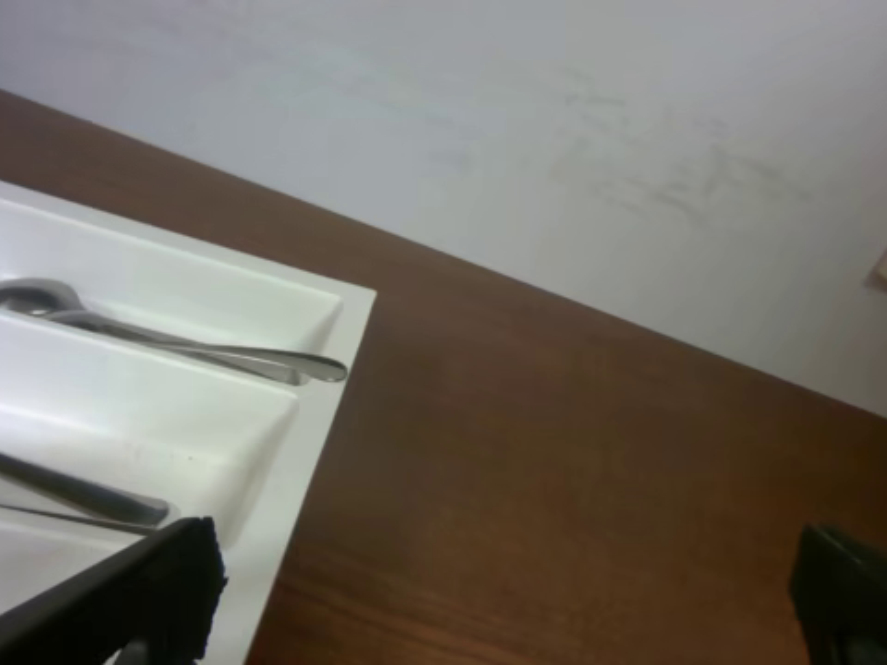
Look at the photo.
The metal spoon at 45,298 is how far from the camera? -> It's roughly 13.3 inches from the lens.
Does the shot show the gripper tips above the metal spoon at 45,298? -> No.
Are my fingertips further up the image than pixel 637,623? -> Yes.
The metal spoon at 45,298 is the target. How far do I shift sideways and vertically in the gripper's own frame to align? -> Shift 10.3 inches to the left and 2.1 inches down.
